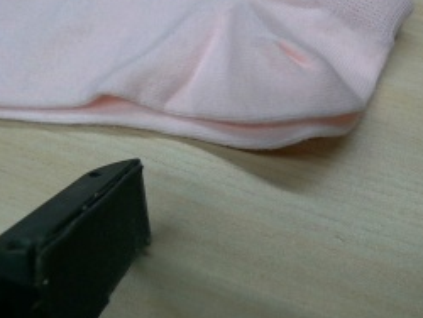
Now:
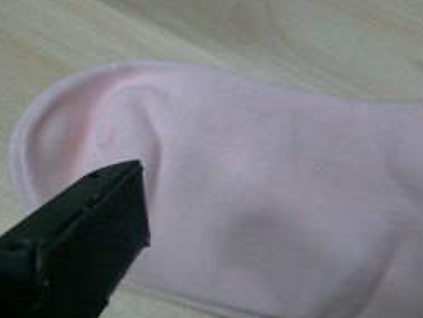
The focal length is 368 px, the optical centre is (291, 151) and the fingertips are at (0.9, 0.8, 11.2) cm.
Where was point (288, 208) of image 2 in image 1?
[108, 18]
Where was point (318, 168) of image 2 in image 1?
out of view
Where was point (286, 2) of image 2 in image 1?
out of view
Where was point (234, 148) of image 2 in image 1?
out of view
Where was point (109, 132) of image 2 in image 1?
out of view
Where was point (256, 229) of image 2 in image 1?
[75, 38]
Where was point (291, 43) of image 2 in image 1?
out of view
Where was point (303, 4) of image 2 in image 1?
out of view
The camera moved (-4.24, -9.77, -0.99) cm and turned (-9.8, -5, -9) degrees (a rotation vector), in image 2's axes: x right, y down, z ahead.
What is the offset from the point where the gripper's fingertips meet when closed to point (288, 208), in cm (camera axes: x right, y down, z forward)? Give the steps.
In image 1: (108, 18)
Lens distortion: small
Corrected for the turn = (108, 18) rotated by (9.8, 5, 9) degrees = (161, -79)
Parallax in y = -79 - 208 = -287 px
Pixels from centre = -79 - 151 = -230 px
Depth = (focal length * move down - pixels from centre * move ahead) / parallax = (368 * (-9.77) - (-230) * (-0.99)) / (-287) = (-3595.36 - 227.7) / (-287) = -3823.06 / (-287) = 13.3 cm
Right of the camera = (x - centre x) * depth / focal length = (288 - 291) * 13.3 / 368 = -0.1 cm
Down from the camera = (y - centre y) * depth / focal length = (208 - 151) * 13.3 / 368 = 2.1 cm
Offset = (right, down, depth) - fingertips = (-0.1, 2.1, 13.3) - (0.9, 0.8, 11.2) = (-1.0, 1.3, 2.1) cm
If I closed now, would that point be between the fingertips? no
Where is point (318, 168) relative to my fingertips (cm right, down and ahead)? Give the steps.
In image 1: out of view, so can't triangulate
Depth by eye ≈ 13.7 cm
Right of the camera = (x - centre x) * depth / focal length = (318 - 291) * 13.7 / 368 = 1.0 cm
Down from the camera = (y - centre y) * depth / focal length = (168 - 151) * 13.7 / 368 = 0.6 cm
Offset = (right, down, depth) - fingertips = (1.0, 0.6, 13.7) - (0.9, 0.8, 11.2) = (0.1, -0.2, 2.5) cm
If I closed now, would that point be between the fingertips? no
